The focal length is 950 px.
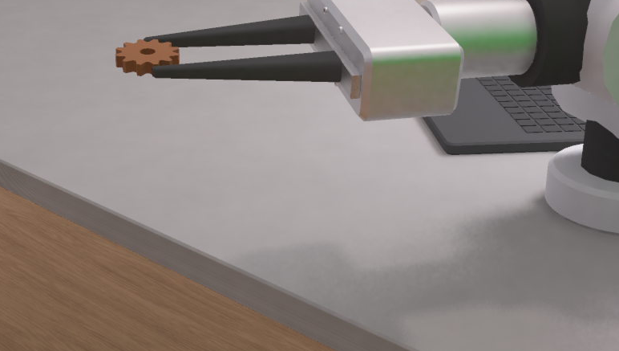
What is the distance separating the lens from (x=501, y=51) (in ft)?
2.05

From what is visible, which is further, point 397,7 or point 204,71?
point 397,7

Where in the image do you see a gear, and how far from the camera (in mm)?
(145, 56), 581 mm

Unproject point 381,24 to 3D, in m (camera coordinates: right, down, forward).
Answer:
(0.045, -0.094, 0.593)

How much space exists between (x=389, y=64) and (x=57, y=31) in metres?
0.87

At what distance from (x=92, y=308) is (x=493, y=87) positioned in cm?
112.3

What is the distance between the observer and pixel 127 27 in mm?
1344

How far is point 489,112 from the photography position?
0.97m

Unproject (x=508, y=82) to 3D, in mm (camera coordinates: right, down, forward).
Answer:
(223, -104, 1063)

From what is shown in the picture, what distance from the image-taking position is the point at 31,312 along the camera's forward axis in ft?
6.16

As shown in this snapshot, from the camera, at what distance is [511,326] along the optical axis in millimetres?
614

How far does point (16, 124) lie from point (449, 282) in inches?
20.22

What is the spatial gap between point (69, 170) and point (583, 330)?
0.47m

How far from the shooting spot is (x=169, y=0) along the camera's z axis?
1.51 m

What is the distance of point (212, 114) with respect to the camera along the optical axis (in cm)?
99.8

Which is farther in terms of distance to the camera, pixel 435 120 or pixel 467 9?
pixel 435 120

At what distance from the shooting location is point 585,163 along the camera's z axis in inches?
30.17

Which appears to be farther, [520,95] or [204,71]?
[520,95]
